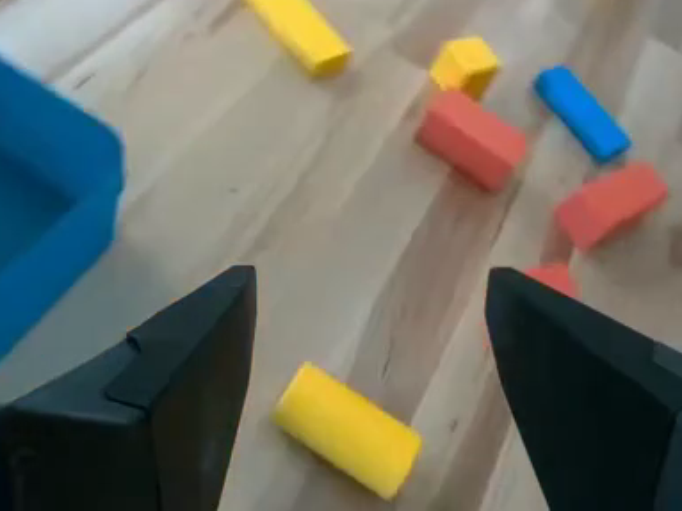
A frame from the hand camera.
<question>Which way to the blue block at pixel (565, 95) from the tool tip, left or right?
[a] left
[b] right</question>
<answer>b</answer>
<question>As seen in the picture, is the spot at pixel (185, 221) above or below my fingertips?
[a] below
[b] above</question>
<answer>b</answer>
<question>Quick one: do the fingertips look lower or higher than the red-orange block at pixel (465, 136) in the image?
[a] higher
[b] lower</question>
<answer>b</answer>
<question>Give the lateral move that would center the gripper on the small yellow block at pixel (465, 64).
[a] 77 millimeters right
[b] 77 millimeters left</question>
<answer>a</answer>
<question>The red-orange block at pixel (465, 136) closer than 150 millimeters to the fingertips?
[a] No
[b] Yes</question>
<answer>a</answer>
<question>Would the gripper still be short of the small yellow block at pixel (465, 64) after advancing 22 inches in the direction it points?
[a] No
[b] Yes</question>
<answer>a</answer>
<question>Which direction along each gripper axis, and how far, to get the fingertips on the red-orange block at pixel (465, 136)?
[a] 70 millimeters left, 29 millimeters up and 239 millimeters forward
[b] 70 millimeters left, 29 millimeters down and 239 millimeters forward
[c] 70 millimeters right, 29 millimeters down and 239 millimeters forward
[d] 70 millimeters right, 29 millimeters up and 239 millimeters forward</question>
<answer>c</answer>
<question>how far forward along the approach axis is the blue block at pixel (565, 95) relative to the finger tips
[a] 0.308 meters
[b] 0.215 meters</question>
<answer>a</answer>
